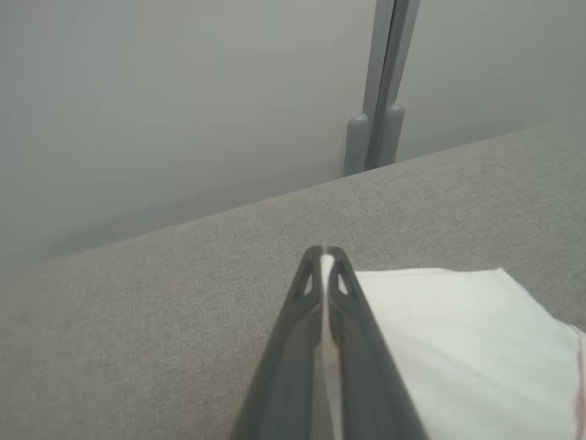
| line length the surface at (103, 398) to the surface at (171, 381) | 3 centimetres |
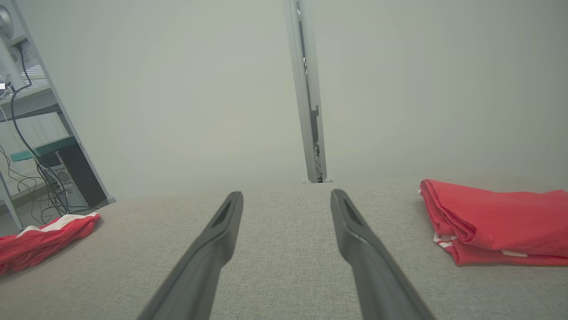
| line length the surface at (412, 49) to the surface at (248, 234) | 63 centimetres |
